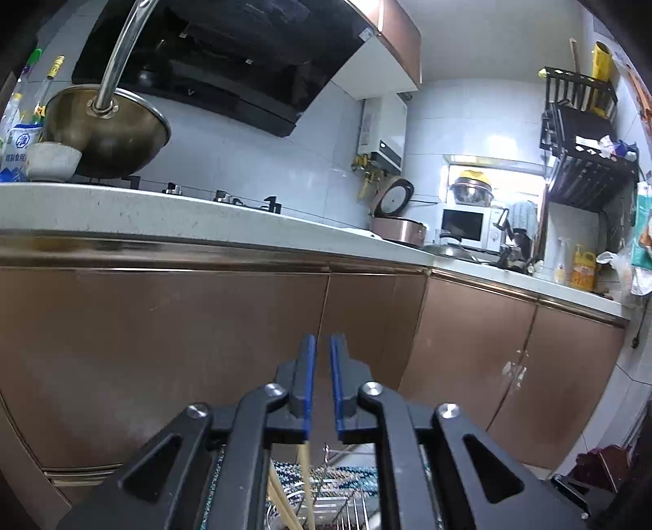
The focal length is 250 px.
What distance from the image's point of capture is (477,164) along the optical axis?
4.171 ft

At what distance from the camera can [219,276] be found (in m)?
0.293

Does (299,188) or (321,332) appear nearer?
(321,332)

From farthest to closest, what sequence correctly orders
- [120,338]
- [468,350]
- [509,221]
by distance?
[509,221], [468,350], [120,338]

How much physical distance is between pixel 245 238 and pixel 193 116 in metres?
0.693

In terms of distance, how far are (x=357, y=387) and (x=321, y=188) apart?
1.178 meters

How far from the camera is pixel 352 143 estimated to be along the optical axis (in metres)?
1.256

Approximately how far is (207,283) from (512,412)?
105.4 cm

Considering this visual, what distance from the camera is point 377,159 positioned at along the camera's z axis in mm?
1253

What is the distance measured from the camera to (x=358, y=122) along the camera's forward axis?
1254 mm

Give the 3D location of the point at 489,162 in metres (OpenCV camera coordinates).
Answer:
(1.044, -0.702, 1.193)

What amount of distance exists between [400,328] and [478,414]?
0.510m

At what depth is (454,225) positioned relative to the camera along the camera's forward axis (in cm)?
129.7

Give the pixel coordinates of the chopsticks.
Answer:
[303,469]

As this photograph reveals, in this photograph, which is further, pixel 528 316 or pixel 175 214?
pixel 528 316

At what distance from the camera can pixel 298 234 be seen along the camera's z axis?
0.363 metres

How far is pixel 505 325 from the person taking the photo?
2.284 feet

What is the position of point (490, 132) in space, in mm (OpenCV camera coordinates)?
(1070, -904, 1135)
